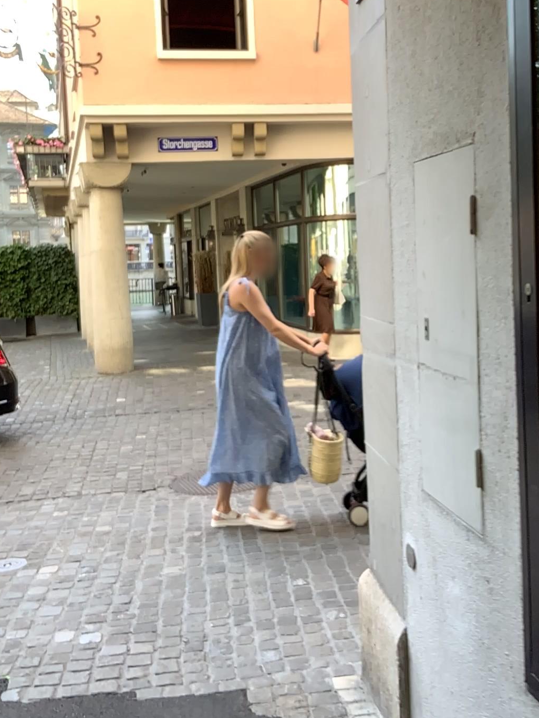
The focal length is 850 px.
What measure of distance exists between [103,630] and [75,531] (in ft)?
4.49

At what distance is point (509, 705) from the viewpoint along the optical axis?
6.12 feet

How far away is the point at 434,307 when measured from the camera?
214 centimetres

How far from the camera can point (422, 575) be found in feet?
7.82

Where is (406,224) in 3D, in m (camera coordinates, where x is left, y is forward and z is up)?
(-0.38, 2.32, 0.37)

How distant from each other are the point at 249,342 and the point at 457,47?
2984 millimetres

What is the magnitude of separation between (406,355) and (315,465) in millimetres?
2649

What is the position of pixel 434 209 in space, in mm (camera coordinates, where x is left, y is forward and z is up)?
(-416, 2098, 378)

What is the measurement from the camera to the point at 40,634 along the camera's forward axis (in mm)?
3652

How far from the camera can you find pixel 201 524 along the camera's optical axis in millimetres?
5041

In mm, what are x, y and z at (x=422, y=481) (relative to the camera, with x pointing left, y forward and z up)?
(-419, 2325, -332)

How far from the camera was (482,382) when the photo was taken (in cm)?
188

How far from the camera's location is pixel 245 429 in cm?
482

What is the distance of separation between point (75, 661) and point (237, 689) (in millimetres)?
708

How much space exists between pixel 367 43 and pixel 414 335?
0.94 m

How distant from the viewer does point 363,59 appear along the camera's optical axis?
259cm

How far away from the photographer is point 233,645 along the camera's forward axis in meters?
3.41
